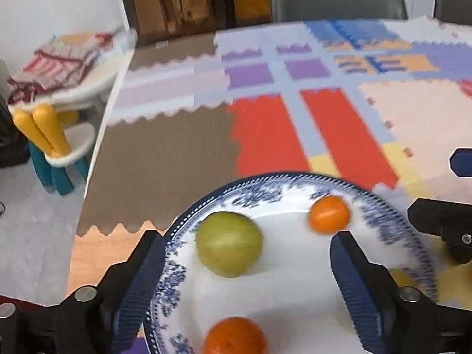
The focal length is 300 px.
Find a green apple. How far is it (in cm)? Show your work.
Position in the image: (227, 237)
Opposite edges: (204, 219), (251, 265)
Apparent span = √((251 - 204)² + (265 - 219)²) = 66 px
Physical span ≈ 4.6 cm
Distance = focal length · physical span / apparent span = 300 · 4.6 / 66 = 20.9 cm
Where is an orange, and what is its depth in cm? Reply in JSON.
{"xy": [236, 345], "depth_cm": 15.0}
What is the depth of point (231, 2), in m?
1.08
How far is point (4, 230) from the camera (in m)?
1.10
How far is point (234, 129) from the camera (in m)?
0.34
